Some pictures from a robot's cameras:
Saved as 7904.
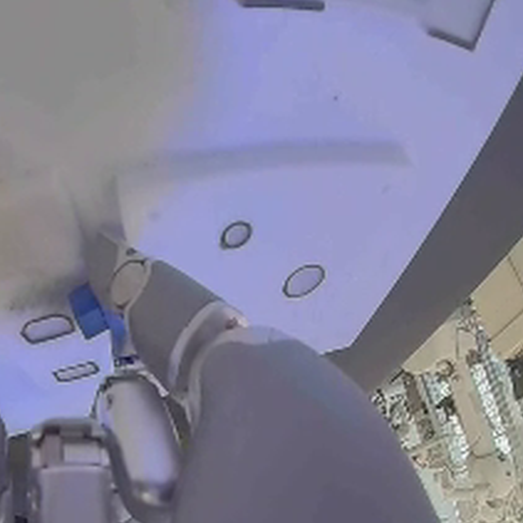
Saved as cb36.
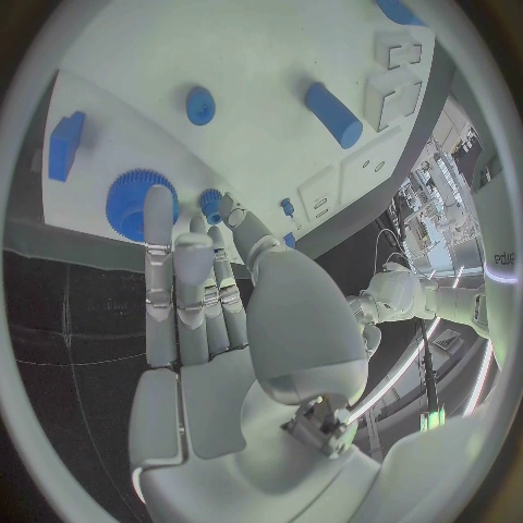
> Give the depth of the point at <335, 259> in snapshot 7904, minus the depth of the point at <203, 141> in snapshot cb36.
9.3 cm
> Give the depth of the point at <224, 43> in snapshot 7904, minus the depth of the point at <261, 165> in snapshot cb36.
-2.8 cm
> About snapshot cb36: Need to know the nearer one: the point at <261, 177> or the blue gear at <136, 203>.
the blue gear at <136, 203>
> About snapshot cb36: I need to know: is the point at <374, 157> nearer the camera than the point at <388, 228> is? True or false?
true
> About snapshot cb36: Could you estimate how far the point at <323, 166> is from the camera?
15.4 cm
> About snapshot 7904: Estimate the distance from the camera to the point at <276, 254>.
14.8 cm
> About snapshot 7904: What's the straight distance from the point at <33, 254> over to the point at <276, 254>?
9.7 cm
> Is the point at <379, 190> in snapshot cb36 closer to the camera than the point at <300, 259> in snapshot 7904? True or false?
false
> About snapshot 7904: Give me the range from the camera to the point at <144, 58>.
8.2 cm
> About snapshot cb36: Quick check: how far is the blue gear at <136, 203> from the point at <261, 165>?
10.1 cm
